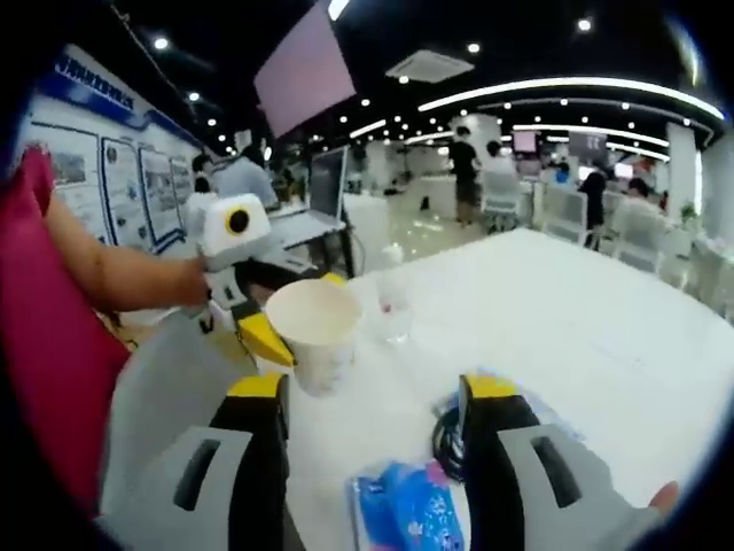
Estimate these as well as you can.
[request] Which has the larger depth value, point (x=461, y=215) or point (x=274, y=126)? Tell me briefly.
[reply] Point (x=461, y=215), I'd say.
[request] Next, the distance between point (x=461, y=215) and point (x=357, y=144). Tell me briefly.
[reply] Just about 2.784 m.
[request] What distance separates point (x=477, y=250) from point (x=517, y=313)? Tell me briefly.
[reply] ~0.412 m
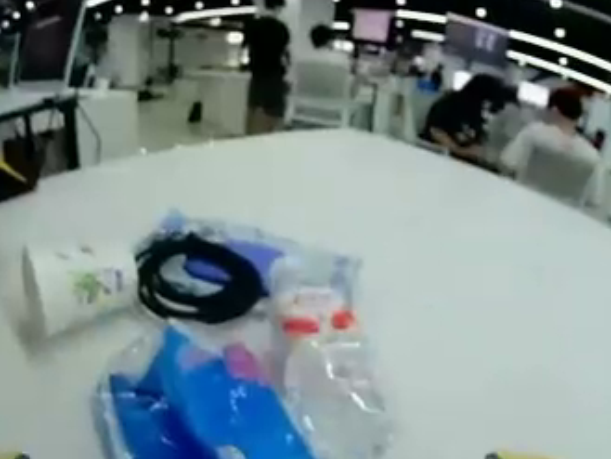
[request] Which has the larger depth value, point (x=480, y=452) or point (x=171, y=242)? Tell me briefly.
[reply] Point (x=171, y=242), I'd say.
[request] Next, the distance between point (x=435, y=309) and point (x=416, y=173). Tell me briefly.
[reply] Just about 0.558 m.
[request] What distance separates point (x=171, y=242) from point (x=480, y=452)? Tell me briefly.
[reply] ~0.318 m
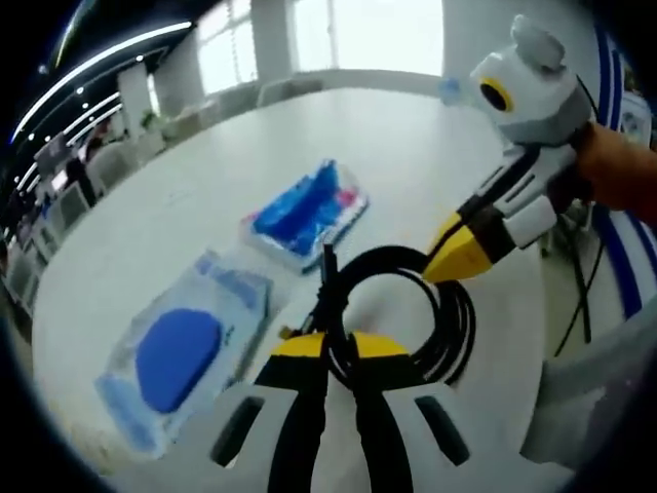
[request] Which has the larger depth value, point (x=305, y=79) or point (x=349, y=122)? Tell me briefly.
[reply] Point (x=305, y=79), I'd say.
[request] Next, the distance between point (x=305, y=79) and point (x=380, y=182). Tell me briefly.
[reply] Just about 2.524 m.
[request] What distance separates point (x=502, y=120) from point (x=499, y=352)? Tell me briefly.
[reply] ~0.181 m
